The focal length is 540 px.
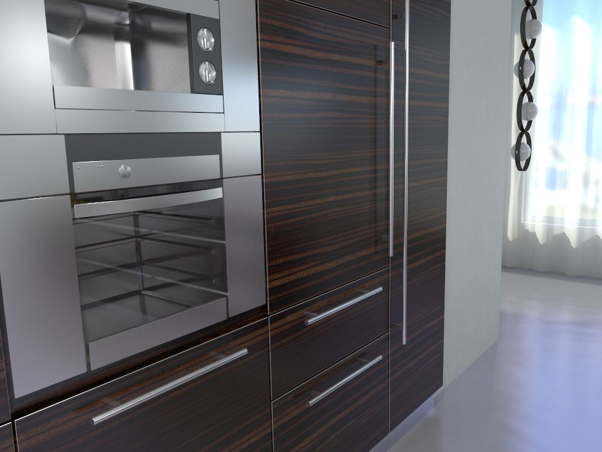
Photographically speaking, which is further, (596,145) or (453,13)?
(596,145)

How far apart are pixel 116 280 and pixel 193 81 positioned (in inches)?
21.9

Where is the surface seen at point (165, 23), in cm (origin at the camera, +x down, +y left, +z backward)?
(-56, 37, -148)

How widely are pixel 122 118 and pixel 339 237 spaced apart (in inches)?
39.2

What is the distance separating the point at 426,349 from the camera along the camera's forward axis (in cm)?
274

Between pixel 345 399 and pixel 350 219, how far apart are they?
731 mm

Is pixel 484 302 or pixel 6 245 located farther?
pixel 484 302

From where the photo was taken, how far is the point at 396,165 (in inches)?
92.0

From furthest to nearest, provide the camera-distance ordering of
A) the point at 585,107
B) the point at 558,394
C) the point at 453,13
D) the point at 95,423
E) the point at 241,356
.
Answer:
the point at 585,107 > the point at 558,394 > the point at 453,13 > the point at 241,356 > the point at 95,423

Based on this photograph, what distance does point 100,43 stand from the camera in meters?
1.50

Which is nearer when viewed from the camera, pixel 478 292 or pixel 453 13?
pixel 453 13

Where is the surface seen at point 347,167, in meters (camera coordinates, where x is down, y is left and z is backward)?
(-0.22, -0.18, -2.04)

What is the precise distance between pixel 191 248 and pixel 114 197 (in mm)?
275

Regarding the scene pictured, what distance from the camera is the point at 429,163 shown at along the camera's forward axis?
2.59 meters

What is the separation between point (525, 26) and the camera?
4.49m

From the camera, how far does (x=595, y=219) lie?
5289mm

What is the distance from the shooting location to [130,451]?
137 centimetres

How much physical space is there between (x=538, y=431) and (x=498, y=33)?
91.3 inches

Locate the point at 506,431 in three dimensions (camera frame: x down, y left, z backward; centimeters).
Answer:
(102, -102, -267)

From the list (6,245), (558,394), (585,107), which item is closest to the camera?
(6,245)

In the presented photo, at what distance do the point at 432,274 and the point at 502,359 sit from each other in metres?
1.20

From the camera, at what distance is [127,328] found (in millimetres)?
1334

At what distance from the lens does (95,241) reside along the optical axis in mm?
1246
